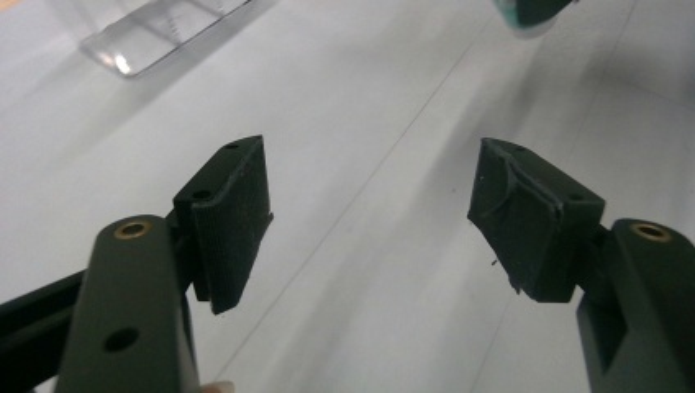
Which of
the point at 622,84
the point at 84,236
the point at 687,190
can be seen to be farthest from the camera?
the point at 622,84

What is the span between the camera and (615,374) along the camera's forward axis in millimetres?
62

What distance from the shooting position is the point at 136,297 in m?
0.058

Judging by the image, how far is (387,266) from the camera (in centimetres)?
17.6

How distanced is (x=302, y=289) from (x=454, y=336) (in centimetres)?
7.3

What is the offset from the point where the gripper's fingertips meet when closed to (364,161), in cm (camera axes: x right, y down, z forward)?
(0.5, -1.6, 10.0)

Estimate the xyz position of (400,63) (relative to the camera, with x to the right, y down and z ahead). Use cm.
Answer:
(3.7, -9.5, 25.1)

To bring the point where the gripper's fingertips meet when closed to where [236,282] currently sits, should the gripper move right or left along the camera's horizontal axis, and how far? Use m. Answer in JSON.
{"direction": "left", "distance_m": 0.032}

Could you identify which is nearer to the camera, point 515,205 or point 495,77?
point 515,205

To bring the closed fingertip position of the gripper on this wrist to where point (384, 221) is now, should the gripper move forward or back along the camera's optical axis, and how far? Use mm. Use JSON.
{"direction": "forward", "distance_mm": 81}

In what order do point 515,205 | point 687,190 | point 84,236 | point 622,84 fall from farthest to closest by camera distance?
point 622,84, point 687,190, point 84,236, point 515,205

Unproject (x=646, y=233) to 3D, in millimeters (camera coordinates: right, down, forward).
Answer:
(62, 8, 73)

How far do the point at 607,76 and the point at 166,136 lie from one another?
11.88 inches

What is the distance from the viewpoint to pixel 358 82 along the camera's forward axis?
9.42 inches

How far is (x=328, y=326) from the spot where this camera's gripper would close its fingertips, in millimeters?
84

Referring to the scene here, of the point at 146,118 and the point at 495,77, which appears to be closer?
the point at 146,118

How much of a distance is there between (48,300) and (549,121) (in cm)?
25.7

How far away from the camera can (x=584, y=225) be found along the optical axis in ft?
0.250

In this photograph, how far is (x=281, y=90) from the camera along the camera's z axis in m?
0.233

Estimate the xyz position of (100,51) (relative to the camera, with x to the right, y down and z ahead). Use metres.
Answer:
(-0.169, -0.100, 0.241)

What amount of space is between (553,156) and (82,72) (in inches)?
12.08

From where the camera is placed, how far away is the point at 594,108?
237 millimetres

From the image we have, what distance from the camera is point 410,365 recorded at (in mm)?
154

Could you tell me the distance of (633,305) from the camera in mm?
60

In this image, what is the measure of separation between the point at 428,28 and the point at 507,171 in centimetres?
21.7

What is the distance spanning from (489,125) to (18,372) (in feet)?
0.763

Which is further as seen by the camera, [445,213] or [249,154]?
[445,213]
